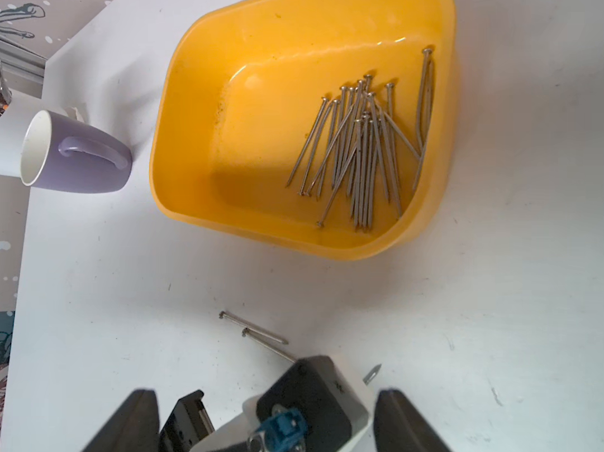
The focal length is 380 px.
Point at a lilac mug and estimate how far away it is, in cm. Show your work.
Location: (75, 159)
Edge pixels: (22, 145), (131, 163)
Apparent size = √((131 - 22)² + (163 - 145)²) = 110 px
Actual size ≈ 12.4 cm
Depth = focal length × actual size / apparent size = 380 × 12.4 / 110 = 42.8 cm
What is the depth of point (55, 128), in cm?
39.9
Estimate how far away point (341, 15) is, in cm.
26.5
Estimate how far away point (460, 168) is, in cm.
23.3
